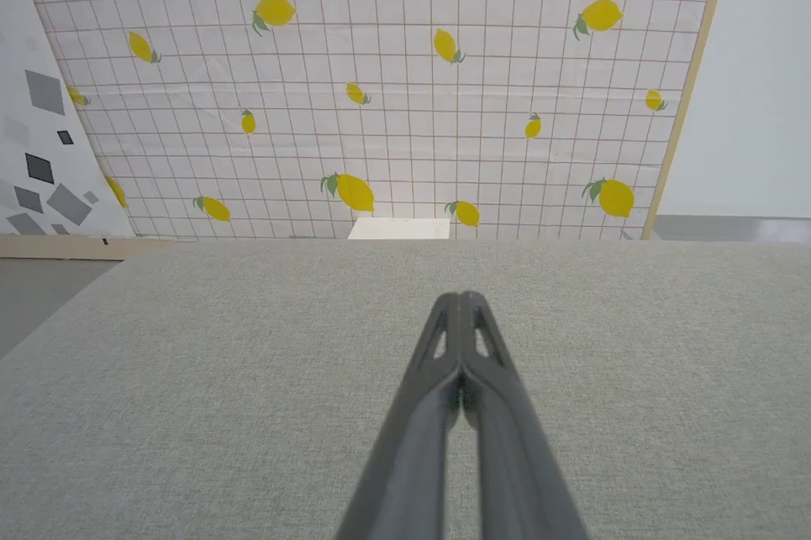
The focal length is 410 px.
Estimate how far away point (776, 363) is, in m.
0.277
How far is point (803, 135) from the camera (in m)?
0.992
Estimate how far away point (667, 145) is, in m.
0.848
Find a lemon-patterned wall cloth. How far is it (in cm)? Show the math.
Position in the image: (292, 112)
Edges: (80, 114), (676, 114)
Size in the image = 676 - 80 = 596 px
Actual size ≈ 124.4 cm
Depth = focal length * actual size / size in the image = 410 * 124.4 / 596 = 85.6 cm
